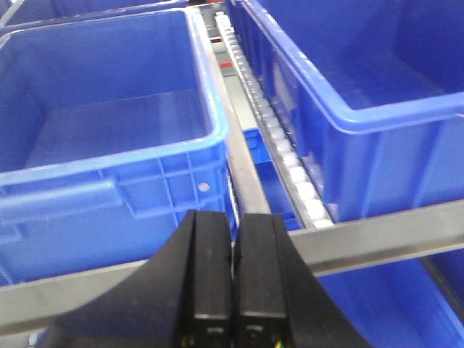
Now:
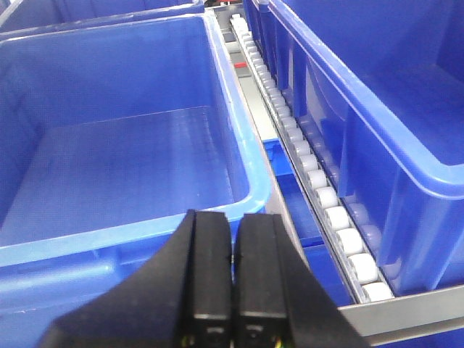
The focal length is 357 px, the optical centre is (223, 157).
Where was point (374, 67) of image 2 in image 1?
[338, 55]
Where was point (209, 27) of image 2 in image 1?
[189, 18]
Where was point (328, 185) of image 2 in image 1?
[291, 150]
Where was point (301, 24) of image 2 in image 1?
[267, 15]
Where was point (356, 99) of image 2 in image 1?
[301, 70]
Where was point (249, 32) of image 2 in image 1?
[231, 28]
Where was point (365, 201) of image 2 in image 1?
[314, 156]
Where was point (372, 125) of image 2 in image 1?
[310, 88]
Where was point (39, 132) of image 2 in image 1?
[43, 112]
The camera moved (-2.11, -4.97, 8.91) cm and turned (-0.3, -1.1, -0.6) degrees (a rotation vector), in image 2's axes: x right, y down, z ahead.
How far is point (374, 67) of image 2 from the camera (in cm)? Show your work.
Same point in image 1: (338, 55)
Lens distortion: small
With the camera's turn undone = (338, 55) rotated by (0.3, 1.1, 0.6) degrees = (347, 54)
Disparity in x = 347 − 374 = -27 px
Pixels from centre = 347 − 223 = 124 px
Depth = (focal length × move right − pixels from centre × move ahead) / disparity = (357 × (-2.11) − 124 × 8.91) / (-27) = (-753.27 − 1104.84) / (-27) = -1858.11 / (-27) = 68.8 cm
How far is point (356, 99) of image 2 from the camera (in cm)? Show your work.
Same point in image 1: (301, 70)
Lens distortion: small
With the camera's turn undone = (301, 70) rotated by (0.3, 1.1, 0.6) degrees = (309, 68)
Disparity in x = 309 − 356 = -47 px
Pixels from centre = 309 − 223 = 86 px
Depth = (focal length × move right − pixels from centre × move ahead) / disparity = (357 × (-2.11) − 86 × 8.91) / (-47) = (-753.27 − 766.26) / (-47) = -1519.53 / (-47) = 32.3 cm
